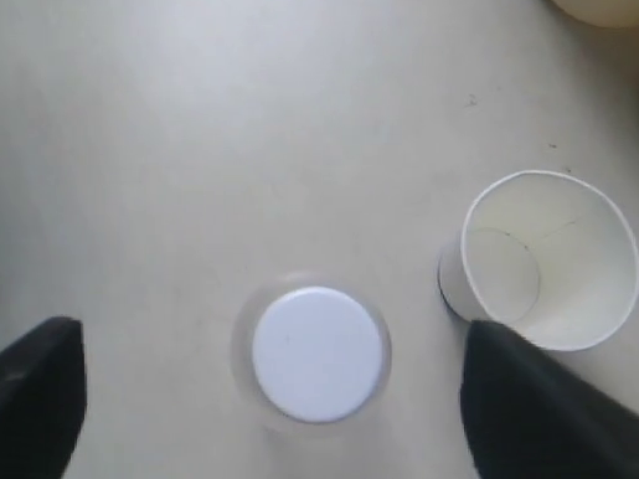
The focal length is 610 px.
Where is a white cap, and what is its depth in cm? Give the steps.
Pixel: (317, 353)
Edges: (269, 306), (365, 401)
Apparent size = √((365 - 269)² + (401 - 306)²) = 135 px
Real size ≈ 3.8 cm
Distance from the camera = focal length · real size / apparent size = 610 · 3.8 / 135 = 17.2 cm
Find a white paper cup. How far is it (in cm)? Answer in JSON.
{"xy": [551, 261], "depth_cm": 32.0}
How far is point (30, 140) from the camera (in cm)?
36.3
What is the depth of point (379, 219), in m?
0.346
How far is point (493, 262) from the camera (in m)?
0.336
